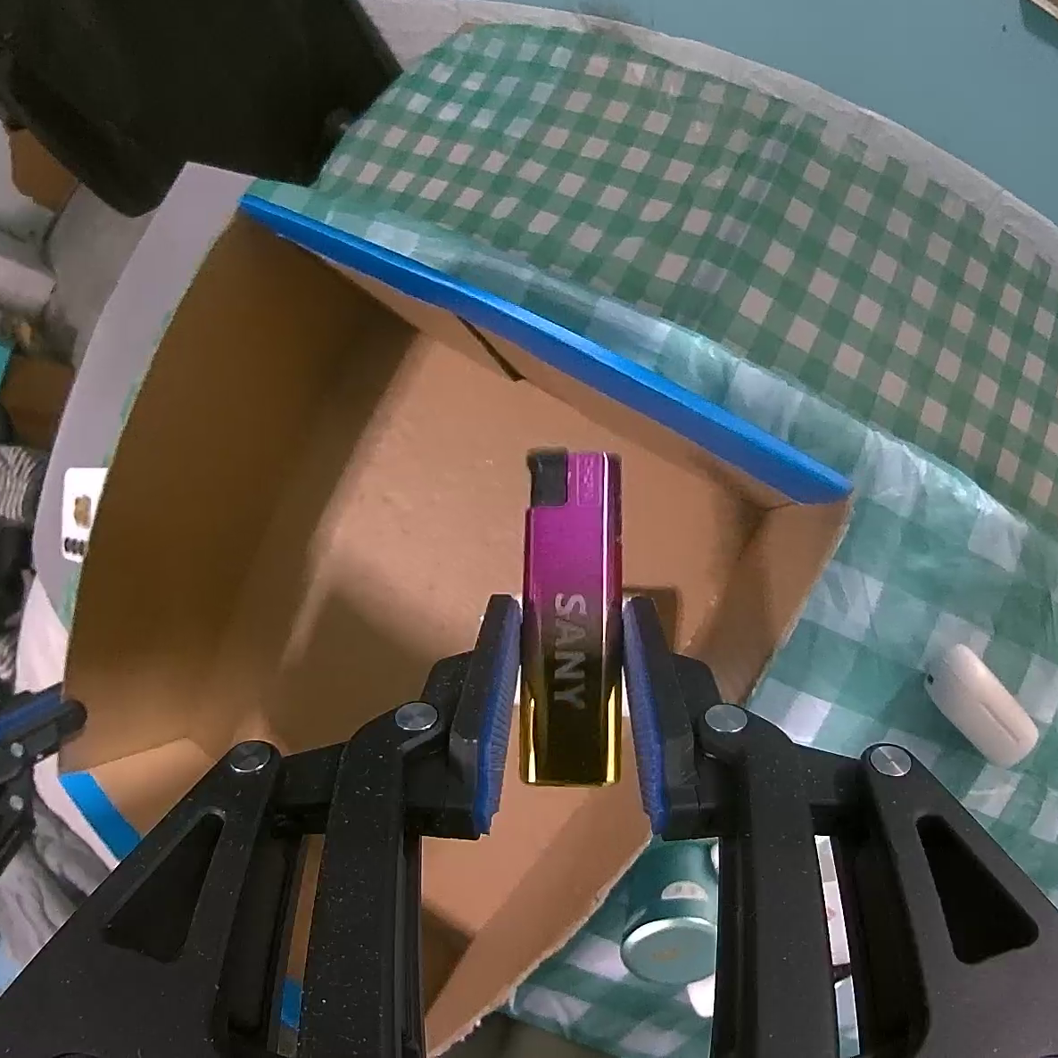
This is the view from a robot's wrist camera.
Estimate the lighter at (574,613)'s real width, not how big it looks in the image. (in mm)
About 20 mm.

